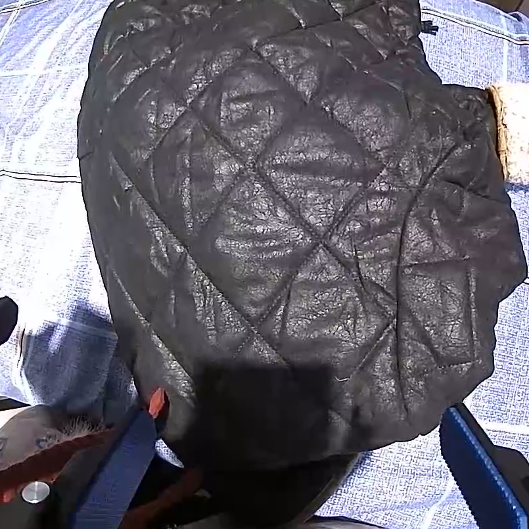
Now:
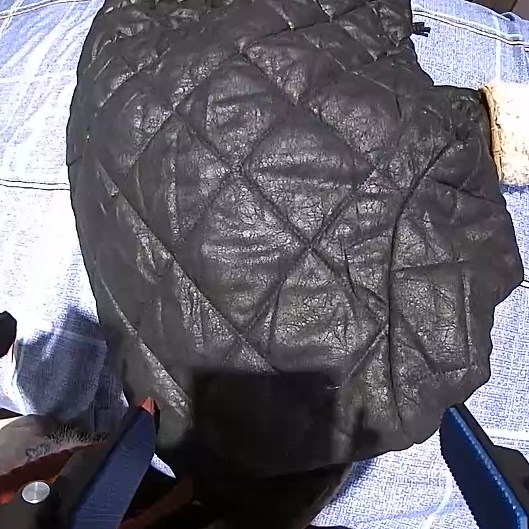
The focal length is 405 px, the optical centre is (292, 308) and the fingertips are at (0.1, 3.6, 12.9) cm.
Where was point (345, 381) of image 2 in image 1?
[353, 374]
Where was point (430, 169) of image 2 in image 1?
[438, 169]
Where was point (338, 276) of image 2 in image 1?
[348, 271]
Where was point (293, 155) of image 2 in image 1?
[305, 153]
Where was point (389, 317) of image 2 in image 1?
[397, 311]
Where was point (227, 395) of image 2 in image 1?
[235, 388]
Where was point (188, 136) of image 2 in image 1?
[202, 132]
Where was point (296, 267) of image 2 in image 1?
[308, 262]
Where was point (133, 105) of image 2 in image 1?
[146, 101]
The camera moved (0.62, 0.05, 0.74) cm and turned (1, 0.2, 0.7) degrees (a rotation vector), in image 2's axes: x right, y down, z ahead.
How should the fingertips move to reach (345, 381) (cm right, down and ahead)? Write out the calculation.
Same point in image 1: (353, 374)
Lens distortion: small
Without the rotation = (353, 374) rotated by (-1, -0.2, -0.7) degrees = (353, 380)
Parallax in x = 353 − 345 = 8 px, too small to triangulate
Estimated depth ≈ 26.0 cm
Right of the camera = (x − centre x) × depth ÷ focal length = (345 − 292) × 26.0 ÷ 405 = 3.4 cm
Down from the camera = (y − centre y) × depth ÷ focal length = (381 − 308) × 26.0 ÷ 405 = 4.7 cm
From the fingertips = (right, down, depth) − fingertips = (3.4, 4.7, 26.0) − (0.1, 3.6, 12.9) = (3.3, 1.1, 13.1) cm
Between the fingers? no
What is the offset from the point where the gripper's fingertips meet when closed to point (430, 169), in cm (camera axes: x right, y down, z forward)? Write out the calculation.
Same point in image 1: (438, 169)
Lens distortion: too large to triangulate
Estimated depth ≈ 26.5 cm
Right of the camera ≈ 9.9 cm
Down from the camera ≈ -9.9 cm
From the fingertips = (right, down, depth) − fingertips = (9.9, -9.9, 26.5) − (0.1, 3.6, 12.9) = (9.8, -13.5, 13.6) cm
Between the fingers? no
